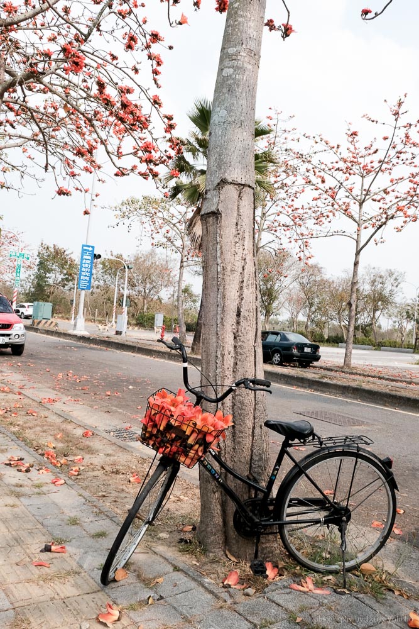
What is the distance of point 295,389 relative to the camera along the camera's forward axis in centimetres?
1290

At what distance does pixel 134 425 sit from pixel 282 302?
50216mm

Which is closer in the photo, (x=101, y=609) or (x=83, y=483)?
(x=101, y=609)

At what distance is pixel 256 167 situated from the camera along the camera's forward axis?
16.1 metres

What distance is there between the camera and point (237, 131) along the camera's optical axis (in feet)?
10.6

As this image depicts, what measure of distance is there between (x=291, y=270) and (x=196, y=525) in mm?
45260

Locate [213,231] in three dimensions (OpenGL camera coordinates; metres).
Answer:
(0.03, 0.51, -3.20)

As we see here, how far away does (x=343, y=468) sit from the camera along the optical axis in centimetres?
306

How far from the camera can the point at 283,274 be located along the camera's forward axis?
45.9 m

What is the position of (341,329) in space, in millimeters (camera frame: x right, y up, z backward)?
(16307, -1902, -64000)

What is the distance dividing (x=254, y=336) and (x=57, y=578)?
1.71 metres

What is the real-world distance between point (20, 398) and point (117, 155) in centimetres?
434

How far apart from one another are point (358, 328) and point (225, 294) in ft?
200

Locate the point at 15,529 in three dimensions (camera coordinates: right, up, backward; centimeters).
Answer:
(-120, -133, -320)

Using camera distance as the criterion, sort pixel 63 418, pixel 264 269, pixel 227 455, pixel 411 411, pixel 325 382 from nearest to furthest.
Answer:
1. pixel 227 455
2. pixel 63 418
3. pixel 411 411
4. pixel 325 382
5. pixel 264 269

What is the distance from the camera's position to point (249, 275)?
321 centimetres

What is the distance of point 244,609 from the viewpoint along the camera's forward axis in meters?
2.48

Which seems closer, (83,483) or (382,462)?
(382,462)

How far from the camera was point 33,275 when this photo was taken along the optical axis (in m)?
63.4

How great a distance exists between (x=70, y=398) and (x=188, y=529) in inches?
234

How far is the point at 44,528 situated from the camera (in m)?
3.28

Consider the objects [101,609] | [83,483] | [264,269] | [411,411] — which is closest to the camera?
[101,609]

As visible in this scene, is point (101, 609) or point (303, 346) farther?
point (303, 346)
